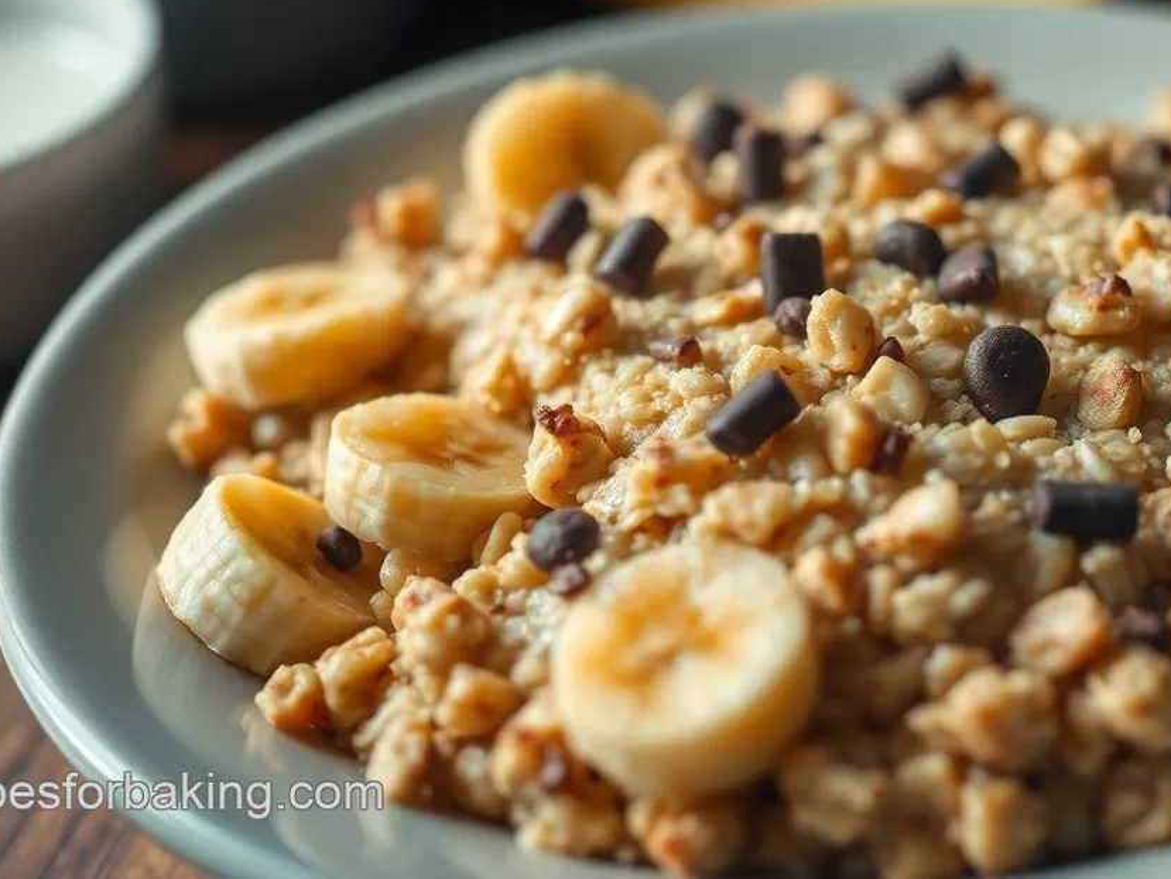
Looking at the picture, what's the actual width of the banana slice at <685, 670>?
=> Roughly 30 millimetres.
